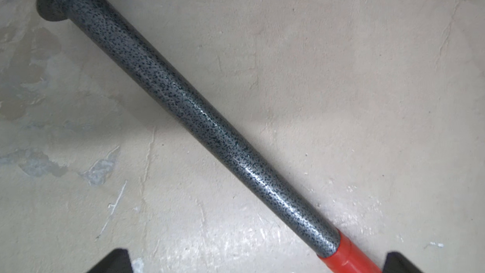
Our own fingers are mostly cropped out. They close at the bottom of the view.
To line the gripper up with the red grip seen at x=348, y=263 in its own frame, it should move 6.3 centimeters to the right and 8.5 centimeters down.
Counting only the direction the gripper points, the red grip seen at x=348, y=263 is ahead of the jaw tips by 6.1 centimeters.
